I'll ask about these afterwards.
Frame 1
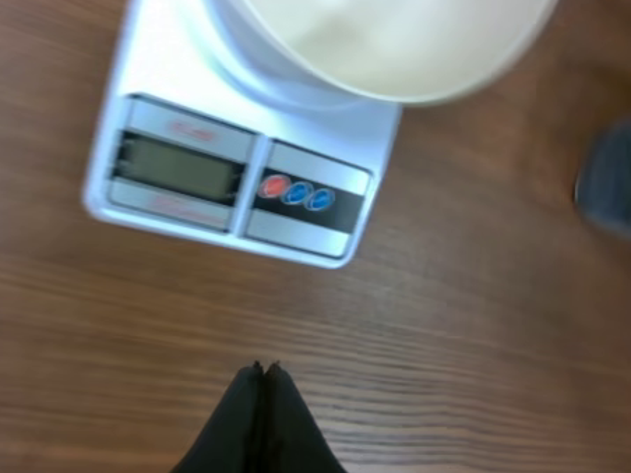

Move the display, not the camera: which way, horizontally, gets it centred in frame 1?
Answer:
right
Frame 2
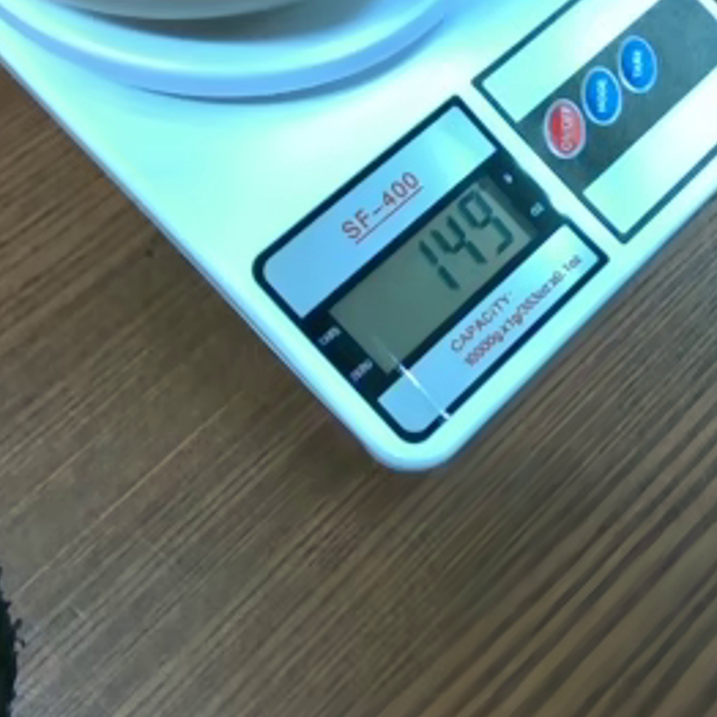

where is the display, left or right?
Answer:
right
